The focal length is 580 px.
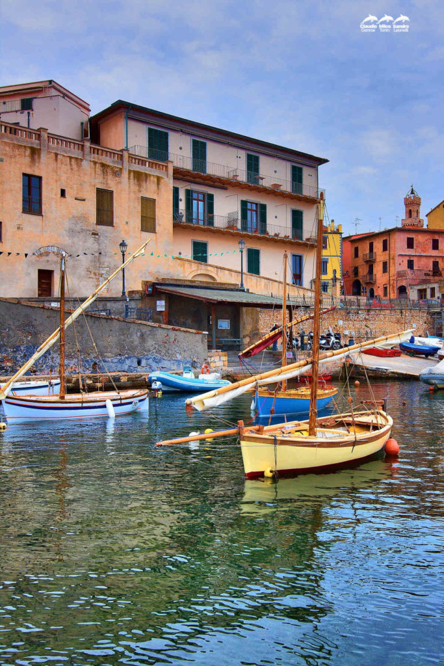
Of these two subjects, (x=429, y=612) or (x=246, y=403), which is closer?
(x=429, y=612)

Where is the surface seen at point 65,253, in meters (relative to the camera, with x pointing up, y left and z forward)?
(4.72, 9.33, 34.47)

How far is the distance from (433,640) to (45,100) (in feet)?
127

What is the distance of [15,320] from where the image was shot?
93.8 ft

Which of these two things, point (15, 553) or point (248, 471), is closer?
point (15, 553)

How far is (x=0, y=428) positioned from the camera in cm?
1981

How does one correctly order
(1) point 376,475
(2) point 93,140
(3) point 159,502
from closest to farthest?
(3) point 159,502, (1) point 376,475, (2) point 93,140

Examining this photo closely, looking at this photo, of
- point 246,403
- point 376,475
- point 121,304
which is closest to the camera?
point 376,475

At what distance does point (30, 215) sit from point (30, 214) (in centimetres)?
9

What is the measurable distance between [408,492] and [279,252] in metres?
36.7

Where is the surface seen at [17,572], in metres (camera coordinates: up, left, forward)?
(-3.32, 2.84, 8.02)

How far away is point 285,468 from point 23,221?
25.6 m

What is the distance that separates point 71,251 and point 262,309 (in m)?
13.6

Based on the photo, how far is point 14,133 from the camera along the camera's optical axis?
106ft

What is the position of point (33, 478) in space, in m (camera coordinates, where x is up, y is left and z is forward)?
(-3.30, 4.28, 13.08)

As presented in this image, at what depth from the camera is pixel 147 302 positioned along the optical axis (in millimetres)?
36344

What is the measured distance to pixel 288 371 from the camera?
14414 mm

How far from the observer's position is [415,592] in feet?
24.6

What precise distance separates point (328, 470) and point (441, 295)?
49480 millimetres

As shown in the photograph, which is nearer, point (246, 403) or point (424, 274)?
point (246, 403)

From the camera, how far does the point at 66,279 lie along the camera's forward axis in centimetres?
3172

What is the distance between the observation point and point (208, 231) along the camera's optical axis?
140ft

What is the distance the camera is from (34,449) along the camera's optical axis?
16438 millimetres
